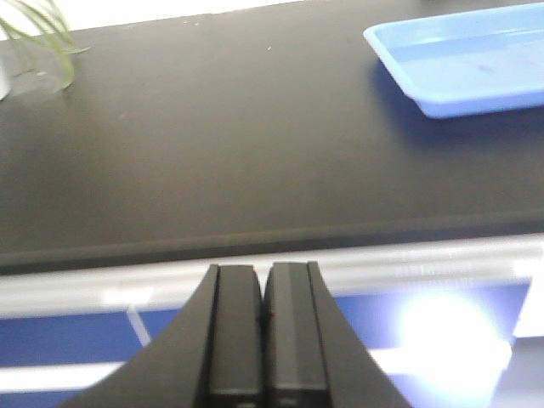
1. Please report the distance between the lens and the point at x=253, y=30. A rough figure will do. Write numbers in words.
Twenty-nine inches
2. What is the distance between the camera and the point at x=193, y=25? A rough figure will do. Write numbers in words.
Thirty-two inches
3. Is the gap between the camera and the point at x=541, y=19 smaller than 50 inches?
Yep
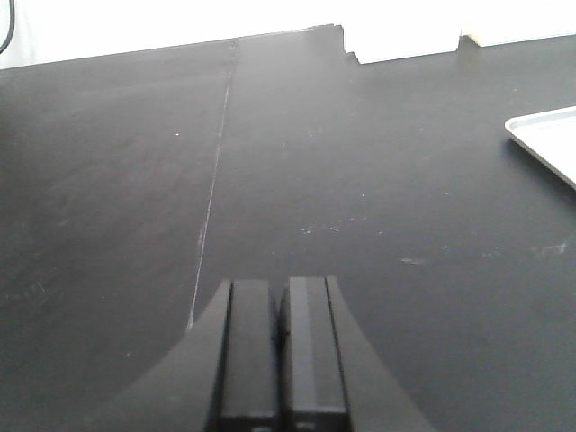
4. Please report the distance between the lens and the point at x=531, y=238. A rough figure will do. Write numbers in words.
Twelve inches
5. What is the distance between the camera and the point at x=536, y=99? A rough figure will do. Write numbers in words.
Eighteen inches
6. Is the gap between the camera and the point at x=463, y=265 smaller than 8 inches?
Nope
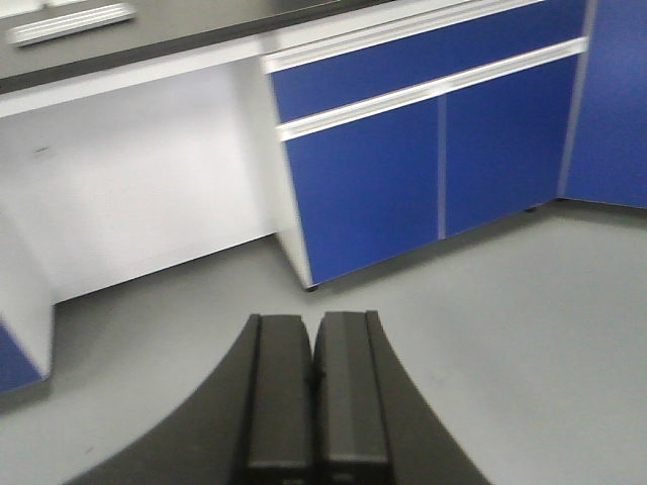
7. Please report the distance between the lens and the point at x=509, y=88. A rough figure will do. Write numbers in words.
Forty-six inches
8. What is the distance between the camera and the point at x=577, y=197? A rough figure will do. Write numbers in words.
Fifty-five inches
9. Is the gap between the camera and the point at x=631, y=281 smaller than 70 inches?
Yep
